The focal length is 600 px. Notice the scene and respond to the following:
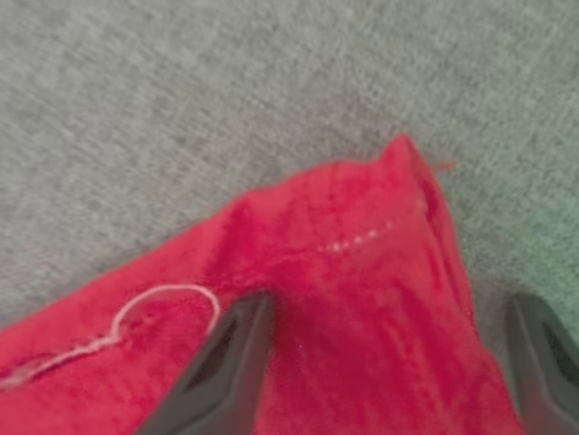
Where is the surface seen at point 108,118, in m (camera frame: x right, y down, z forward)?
(-0.030, -0.017, 0.108)

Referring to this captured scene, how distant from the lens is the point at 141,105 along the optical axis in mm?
106

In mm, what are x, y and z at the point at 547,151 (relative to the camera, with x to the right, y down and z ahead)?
(41, -11, 92)

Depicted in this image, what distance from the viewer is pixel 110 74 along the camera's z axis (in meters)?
0.11

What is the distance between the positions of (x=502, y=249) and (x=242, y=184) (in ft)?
0.14

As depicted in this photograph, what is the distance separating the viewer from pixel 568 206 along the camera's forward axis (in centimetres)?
9.2

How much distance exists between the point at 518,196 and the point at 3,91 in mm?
89

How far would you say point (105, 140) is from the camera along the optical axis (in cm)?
10.8

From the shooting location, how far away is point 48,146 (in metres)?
0.11

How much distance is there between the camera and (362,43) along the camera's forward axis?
9.7 cm

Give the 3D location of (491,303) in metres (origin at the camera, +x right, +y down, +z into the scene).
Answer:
(0.033, 0.014, 0.096)

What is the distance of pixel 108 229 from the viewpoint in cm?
10.9

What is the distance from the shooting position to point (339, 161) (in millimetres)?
98

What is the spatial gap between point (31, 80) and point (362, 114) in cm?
5.7

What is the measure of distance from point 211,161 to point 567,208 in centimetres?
5.9

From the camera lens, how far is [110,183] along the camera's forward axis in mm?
109

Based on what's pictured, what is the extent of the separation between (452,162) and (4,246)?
3.10 inches
